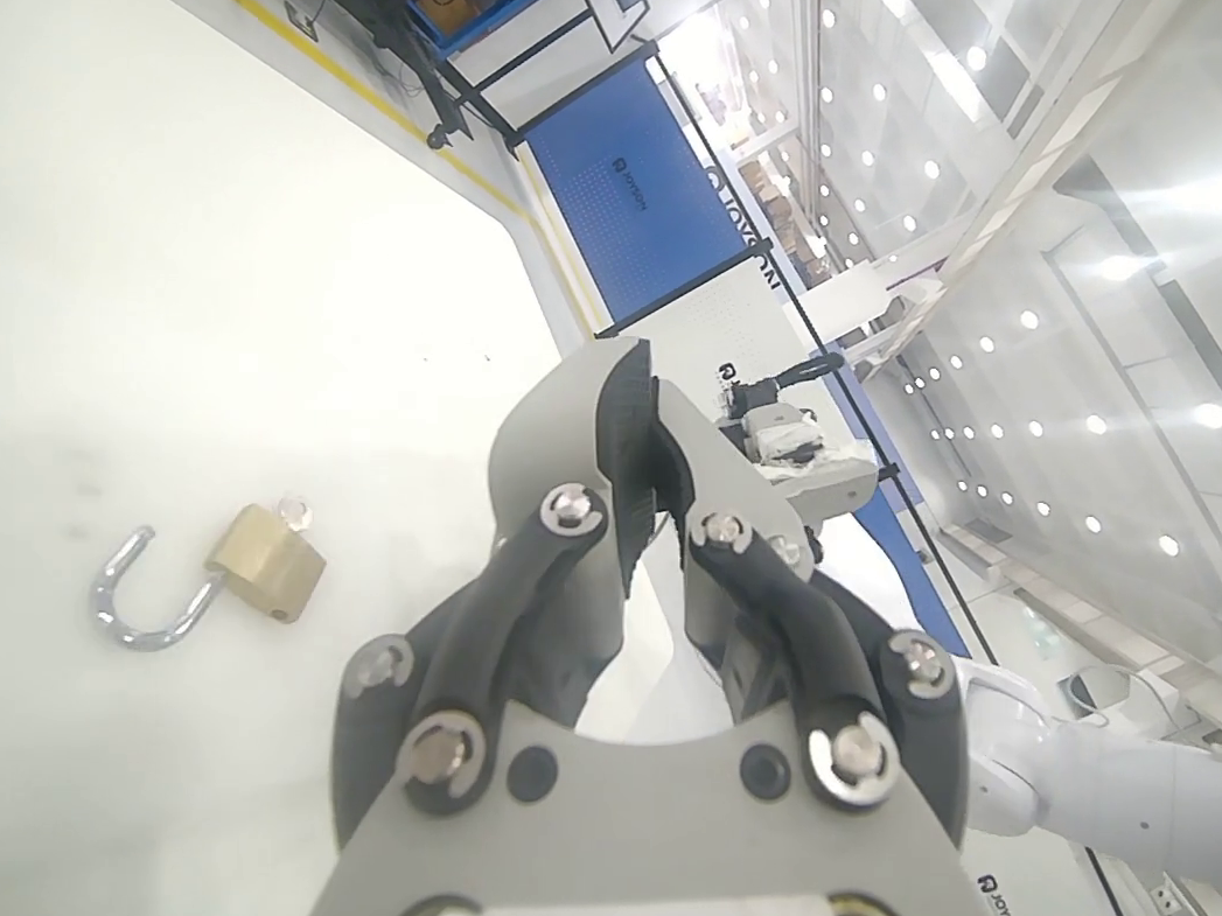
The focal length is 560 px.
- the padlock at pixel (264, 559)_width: 4.7 cm
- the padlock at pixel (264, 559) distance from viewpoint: 23.9 cm
